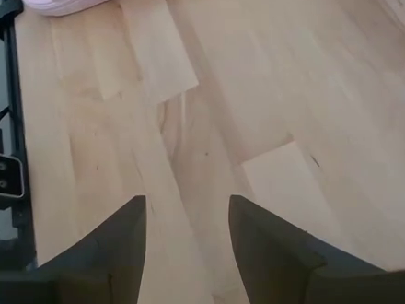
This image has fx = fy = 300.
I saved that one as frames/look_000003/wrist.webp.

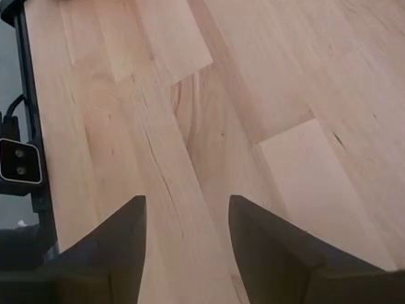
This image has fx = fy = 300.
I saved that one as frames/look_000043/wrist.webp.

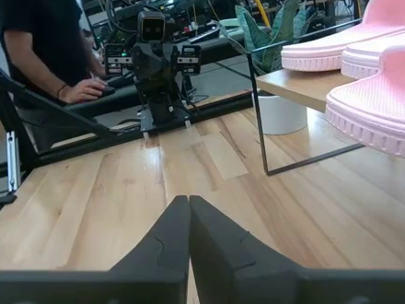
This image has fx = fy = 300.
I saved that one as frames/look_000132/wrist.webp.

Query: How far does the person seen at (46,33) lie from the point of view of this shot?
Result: 87.7 cm
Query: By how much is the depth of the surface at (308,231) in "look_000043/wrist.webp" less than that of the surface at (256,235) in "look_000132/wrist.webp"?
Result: 15.1 cm
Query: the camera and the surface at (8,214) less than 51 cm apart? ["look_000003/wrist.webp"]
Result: yep
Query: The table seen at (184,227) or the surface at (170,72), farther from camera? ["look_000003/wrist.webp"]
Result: the surface at (170,72)
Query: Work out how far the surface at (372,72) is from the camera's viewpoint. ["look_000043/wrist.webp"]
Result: 20.6 cm
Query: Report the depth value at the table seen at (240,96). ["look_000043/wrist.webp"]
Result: 23.3 cm
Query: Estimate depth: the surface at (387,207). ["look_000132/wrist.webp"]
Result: 35.3 cm
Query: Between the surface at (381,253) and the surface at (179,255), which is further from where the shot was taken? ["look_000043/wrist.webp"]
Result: the surface at (179,255)
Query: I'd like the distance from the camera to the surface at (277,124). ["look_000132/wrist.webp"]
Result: 57.7 cm
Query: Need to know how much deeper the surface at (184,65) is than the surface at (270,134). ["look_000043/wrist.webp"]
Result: 3.9 cm
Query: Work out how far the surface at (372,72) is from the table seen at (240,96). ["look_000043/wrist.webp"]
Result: 8.4 cm
